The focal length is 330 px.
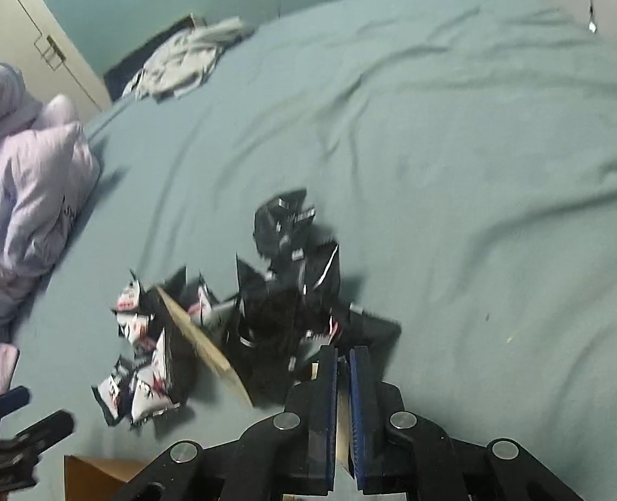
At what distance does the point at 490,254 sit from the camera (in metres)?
0.22

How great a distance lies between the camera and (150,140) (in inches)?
21.64

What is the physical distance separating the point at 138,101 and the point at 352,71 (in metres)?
0.63

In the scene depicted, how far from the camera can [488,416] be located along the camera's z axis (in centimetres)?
17.1

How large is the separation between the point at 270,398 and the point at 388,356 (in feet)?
0.31

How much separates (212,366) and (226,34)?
0.76m

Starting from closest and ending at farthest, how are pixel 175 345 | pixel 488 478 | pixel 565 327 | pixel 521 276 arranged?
pixel 488 478 < pixel 565 327 < pixel 521 276 < pixel 175 345

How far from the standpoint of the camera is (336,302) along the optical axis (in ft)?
0.76

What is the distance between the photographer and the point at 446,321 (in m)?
0.21

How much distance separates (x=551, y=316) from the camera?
18.3 centimetres

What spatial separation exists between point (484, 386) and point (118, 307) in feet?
1.05

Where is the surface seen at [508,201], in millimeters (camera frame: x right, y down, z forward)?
(164, -43, 238)

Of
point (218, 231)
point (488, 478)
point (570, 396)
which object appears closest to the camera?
point (488, 478)

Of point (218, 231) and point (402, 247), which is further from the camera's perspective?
point (218, 231)

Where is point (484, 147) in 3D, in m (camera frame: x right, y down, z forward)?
(0.165, -0.101, 0.277)

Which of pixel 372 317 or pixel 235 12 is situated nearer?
pixel 372 317

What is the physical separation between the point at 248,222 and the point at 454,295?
206 millimetres

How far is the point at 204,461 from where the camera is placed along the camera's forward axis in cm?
6.5

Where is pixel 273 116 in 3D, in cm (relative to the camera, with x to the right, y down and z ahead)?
(-4.9, -17.9, 42.1)

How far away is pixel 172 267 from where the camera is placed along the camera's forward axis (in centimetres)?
33.8

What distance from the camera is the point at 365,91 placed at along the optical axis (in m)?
0.39

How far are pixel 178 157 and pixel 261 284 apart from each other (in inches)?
12.47
